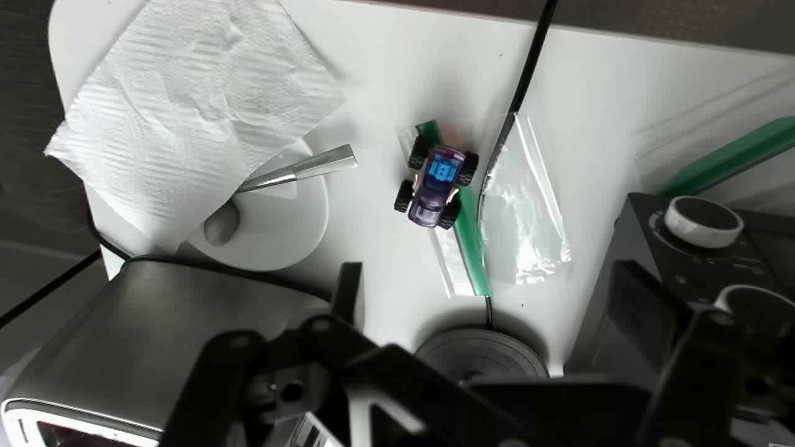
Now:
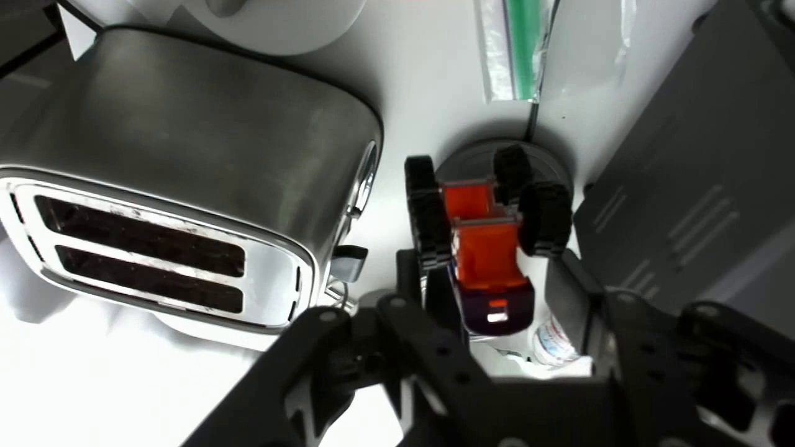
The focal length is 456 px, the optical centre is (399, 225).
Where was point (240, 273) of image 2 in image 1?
out of view
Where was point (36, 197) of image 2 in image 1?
[38, 422]
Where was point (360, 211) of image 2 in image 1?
hidden
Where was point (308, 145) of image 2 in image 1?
hidden
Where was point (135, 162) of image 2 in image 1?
[120, 386]
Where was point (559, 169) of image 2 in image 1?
[527, 351]
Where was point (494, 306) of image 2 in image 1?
out of view
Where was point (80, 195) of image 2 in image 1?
[71, 420]
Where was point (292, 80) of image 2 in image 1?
[272, 291]
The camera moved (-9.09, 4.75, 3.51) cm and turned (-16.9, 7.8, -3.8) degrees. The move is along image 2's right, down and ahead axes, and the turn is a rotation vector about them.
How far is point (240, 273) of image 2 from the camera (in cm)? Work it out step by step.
Same point in image 1: out of view, so can't triangulate
Depth by eye: about 33.4 cm
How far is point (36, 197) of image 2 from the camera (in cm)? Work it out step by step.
Same point in image 1: (38, 422)
Lens distortion: small
Corrected for the turn = (38, 422) rotated by (16.9, -7.8, 3.8) degrees = (-50, 264)
Shift in x = -50 - 36 = -86 px
Pixels from centre = -50 - 399 = -449 px
Depth = (focal length * move right - pixels from centre * move ahead) / shift = (456 * (-9.09) - (-449) * 3.51) / (-86) = (-4145.04 - (-1575.99)) / (-86) = -2569.05 / (-86) = 29.9 cm
